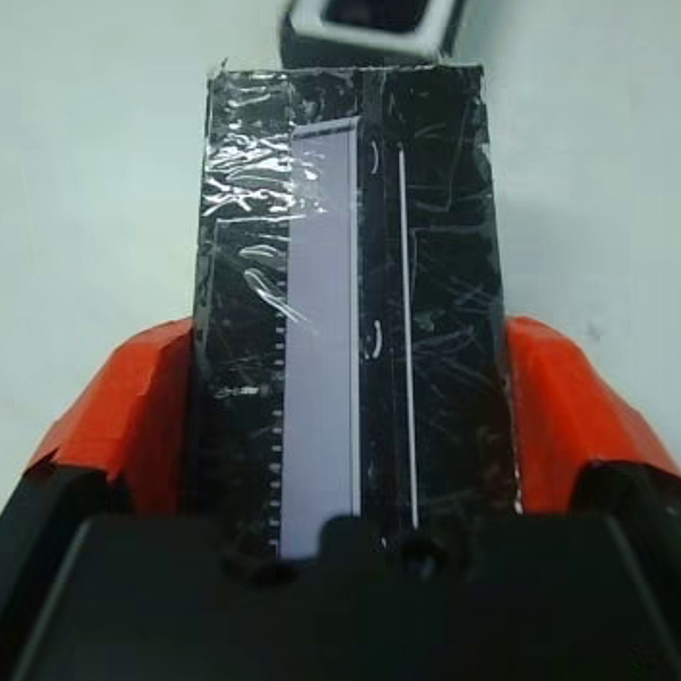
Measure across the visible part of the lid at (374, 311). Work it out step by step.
Actual span ≈ 5.9 cm
Edge pixels: (193, 316), (501, 308)
Span in pixels = √((501 - 193)² + (316 - 308)²) = 308 px
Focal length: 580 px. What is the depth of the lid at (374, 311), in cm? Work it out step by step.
Depth = focal length × actual span / span in pixels = 580 × 5.9 / 308 = 11.1 cm
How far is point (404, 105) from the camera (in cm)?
12.3
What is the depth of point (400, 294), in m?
0.110
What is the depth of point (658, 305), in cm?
15.1
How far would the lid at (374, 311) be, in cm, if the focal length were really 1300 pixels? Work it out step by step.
Depth = focal length × actual span / span in pixels = 1300 × 5.9 / 308 = 24.9 cm
